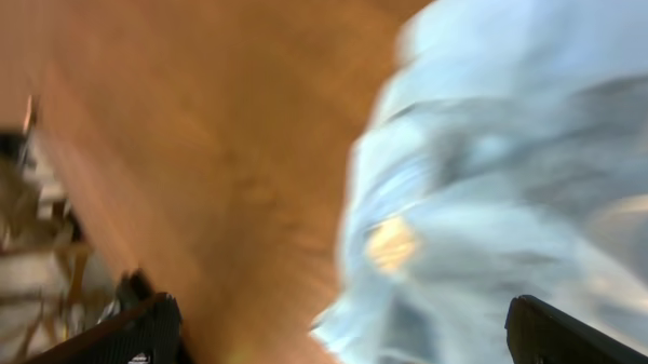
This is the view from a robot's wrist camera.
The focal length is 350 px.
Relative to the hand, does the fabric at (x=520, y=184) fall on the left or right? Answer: right
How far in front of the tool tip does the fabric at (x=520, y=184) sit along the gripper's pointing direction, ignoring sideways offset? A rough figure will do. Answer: 10cm
